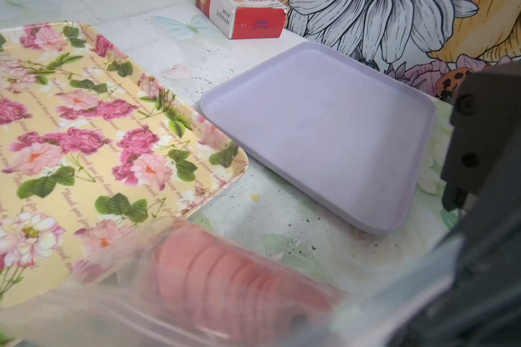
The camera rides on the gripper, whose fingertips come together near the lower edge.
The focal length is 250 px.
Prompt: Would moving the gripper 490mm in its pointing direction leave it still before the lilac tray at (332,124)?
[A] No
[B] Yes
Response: A

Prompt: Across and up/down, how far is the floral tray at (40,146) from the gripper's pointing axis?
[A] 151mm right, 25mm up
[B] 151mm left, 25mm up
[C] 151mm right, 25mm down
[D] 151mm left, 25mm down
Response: B

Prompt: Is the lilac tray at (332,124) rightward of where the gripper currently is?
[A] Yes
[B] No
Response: A

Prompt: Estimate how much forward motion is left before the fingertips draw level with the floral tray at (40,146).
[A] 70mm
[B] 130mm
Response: B

